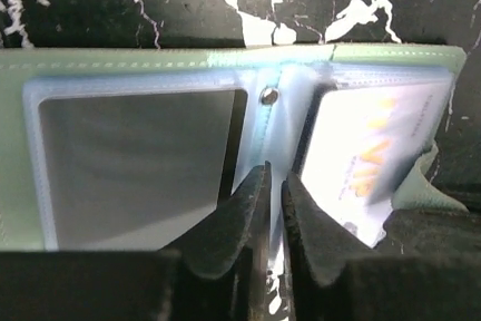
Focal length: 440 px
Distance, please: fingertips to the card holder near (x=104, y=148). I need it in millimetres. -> It measures 56 millimetres.
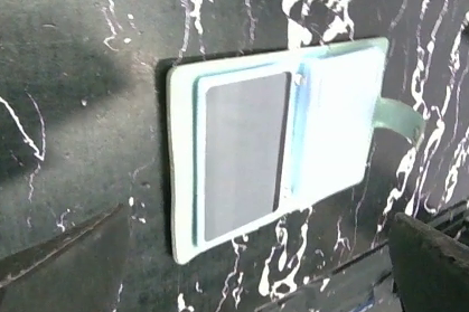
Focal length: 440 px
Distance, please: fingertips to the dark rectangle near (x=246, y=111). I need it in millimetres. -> It measures 77 millimetres.
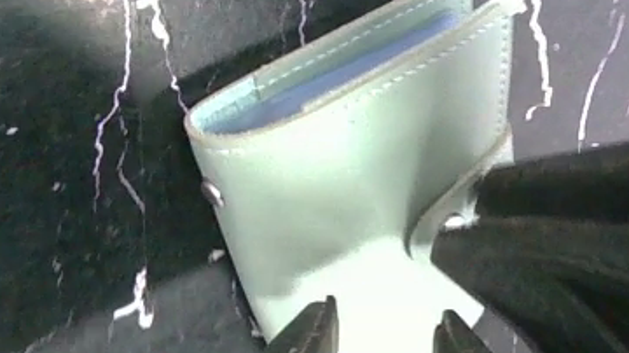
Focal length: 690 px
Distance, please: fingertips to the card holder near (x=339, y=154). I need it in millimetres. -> It measures 37 millimetres.
